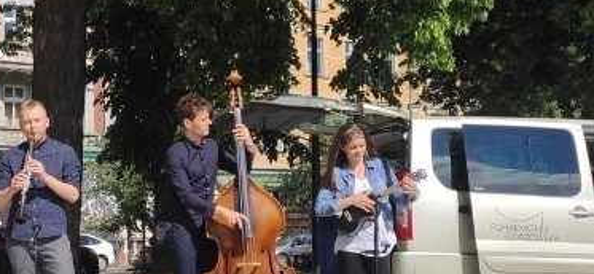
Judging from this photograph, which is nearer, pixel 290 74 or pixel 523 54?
pixel 290 74

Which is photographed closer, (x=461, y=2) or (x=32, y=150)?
(x=32, y=150)

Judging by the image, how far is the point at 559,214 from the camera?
10.7 meters

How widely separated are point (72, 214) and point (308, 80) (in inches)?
1643

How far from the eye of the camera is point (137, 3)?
2198 centimetres

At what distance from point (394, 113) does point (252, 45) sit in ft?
26.6

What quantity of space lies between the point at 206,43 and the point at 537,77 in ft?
33.1

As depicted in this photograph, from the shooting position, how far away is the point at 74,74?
11.3m

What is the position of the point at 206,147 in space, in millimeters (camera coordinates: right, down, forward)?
(-664, 76, 8444)

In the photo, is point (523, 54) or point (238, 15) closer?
point (238, 15)

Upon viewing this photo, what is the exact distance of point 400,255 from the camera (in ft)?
34.1

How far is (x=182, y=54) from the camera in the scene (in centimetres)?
2162

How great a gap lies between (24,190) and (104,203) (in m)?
37.8

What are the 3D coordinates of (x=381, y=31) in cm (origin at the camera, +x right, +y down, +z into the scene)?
(130, -163, 1799)

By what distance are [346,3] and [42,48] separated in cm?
809

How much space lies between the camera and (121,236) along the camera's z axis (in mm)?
50953

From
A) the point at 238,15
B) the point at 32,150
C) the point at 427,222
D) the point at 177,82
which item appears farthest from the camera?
the point at 177,82

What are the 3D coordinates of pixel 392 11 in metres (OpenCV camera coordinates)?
(1.31, -1.73, 16.11)

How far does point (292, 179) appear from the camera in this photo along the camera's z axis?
156ft

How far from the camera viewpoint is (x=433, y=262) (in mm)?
10455

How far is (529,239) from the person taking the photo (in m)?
10.6

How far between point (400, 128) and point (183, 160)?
3359 mm

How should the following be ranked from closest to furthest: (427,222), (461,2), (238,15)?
(427,222) → (461,2) → (238,15)
